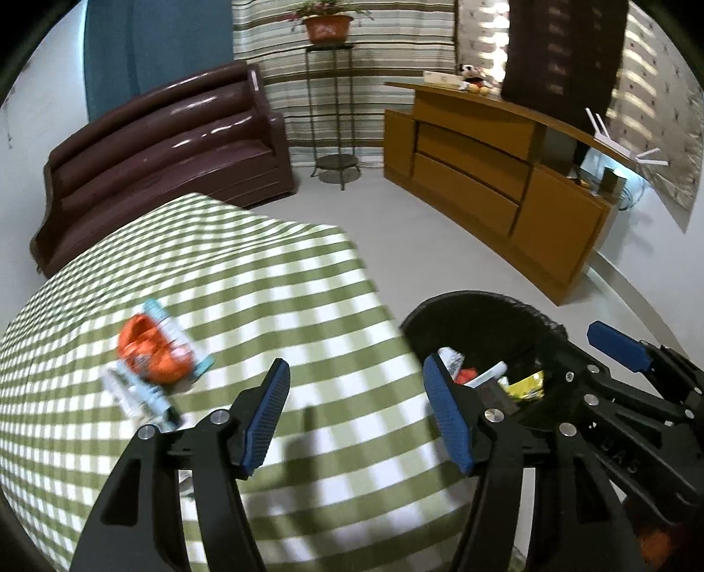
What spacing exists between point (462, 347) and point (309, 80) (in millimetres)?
1817

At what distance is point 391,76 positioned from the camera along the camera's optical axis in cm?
133.5

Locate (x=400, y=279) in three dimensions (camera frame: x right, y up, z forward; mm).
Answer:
(180, 66, 1066)

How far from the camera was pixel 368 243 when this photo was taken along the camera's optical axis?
4.050 feet

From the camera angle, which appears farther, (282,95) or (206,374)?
(282,95)

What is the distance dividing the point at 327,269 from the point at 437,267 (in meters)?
0.959

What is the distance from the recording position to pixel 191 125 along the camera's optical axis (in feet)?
4.468

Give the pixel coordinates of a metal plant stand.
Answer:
(335,110)

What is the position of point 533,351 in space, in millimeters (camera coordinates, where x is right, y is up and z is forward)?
(229, -71, 288)

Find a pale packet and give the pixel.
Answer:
(132, 396)

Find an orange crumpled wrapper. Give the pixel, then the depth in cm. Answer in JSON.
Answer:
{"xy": [152, 350], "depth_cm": 13.5}

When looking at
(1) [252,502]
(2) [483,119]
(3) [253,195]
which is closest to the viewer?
(1) [252,502]

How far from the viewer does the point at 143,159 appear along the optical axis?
123.1cm

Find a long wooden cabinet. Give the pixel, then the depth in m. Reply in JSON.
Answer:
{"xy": [506, 185], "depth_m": 0.919}

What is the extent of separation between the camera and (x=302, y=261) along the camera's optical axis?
232mm

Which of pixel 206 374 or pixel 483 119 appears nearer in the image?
pixel 206 374

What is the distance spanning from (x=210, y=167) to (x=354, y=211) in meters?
0.885

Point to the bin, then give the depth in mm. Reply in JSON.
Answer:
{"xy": [484, 317], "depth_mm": 331}

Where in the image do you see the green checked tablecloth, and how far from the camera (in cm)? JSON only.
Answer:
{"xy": [264, 308], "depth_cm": 19.3}

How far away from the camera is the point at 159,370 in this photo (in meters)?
0.134

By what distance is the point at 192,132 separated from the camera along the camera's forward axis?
137.4cm

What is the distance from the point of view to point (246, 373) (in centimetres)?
15.9

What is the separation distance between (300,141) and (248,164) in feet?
2.101
